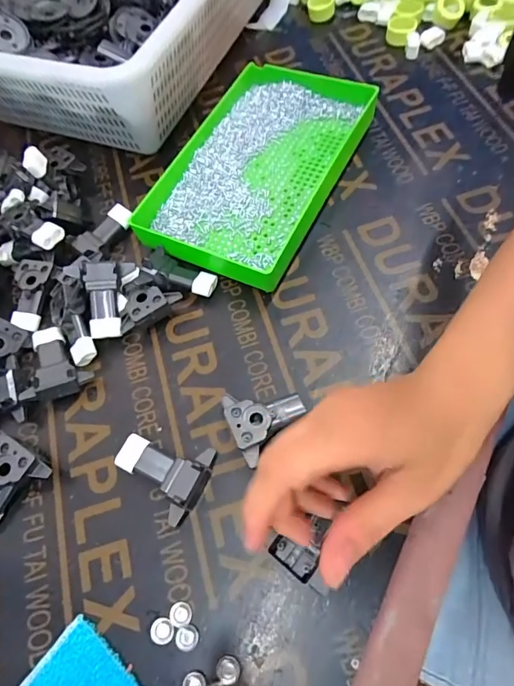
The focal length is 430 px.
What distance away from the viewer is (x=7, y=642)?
292mm

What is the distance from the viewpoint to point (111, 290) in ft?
1.232

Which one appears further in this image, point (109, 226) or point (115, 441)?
point (109, 226)

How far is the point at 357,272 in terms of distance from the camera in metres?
0.386

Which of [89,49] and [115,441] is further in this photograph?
[89,49]

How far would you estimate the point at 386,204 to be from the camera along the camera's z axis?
0.419 metres

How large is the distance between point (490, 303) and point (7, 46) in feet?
1.708

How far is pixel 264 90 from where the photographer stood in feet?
1.535

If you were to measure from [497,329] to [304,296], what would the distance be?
0.161 meters

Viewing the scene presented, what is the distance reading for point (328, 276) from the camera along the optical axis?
0.389 meters

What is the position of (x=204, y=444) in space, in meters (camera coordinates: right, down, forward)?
(-0.041, 0.079, 0.336)

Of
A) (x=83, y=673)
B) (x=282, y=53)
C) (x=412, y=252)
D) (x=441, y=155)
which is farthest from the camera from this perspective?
(x=282, y=53)

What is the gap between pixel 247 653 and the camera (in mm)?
273

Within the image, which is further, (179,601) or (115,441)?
(115,441)

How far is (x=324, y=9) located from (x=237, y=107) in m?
0.237

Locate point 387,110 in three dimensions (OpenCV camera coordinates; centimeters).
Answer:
(14.3, -25.6, 47.9)

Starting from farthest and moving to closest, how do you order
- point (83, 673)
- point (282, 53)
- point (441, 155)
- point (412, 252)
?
point (282, 53), point (441, 155), point (412, 252), point (83, 673)

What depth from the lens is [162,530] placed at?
0.311 m

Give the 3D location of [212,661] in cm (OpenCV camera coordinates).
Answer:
(-2.8, 20.0, 27.2)

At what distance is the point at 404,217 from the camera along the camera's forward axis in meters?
0.409

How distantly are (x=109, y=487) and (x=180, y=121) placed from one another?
40.4 cm

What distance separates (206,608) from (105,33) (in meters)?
0.548

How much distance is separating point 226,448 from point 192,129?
35.9cm
